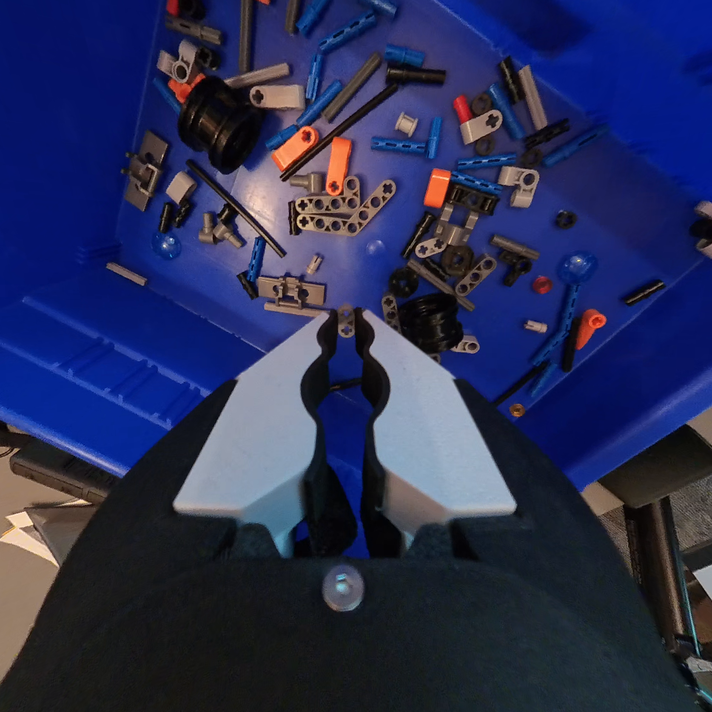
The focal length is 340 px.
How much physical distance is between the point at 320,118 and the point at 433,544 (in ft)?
0.56

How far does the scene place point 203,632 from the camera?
0.148 feet

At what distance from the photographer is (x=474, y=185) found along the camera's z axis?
15.3 centimetres

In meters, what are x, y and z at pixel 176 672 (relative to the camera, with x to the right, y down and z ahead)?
(-0.022, 0.038, 0.042)

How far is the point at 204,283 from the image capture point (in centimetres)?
19.8

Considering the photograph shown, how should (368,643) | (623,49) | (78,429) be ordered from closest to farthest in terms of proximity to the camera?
(368,643), (623,49), (78,429)

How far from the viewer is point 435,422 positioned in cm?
8.2

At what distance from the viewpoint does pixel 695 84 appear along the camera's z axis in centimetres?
9.8

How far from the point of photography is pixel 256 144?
16.0cm

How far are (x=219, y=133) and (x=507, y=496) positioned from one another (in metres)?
0.16

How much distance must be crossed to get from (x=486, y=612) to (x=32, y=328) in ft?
0.66

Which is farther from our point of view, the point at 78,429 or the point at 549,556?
the point at 78,429

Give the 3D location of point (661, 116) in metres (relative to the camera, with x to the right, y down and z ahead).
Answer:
(0.103, -0.082, 0.118)

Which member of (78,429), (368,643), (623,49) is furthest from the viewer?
(78,429)

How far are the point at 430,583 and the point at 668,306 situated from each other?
0.19 meters

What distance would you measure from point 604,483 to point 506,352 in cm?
12.1

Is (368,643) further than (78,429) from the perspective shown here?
No

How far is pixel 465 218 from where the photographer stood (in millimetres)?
164

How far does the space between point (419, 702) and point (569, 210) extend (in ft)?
0.59

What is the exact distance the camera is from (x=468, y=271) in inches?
6.77

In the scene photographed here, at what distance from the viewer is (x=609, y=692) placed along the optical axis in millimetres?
42

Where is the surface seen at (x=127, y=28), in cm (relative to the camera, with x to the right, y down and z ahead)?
(-9.0, -12.9, 12.9)
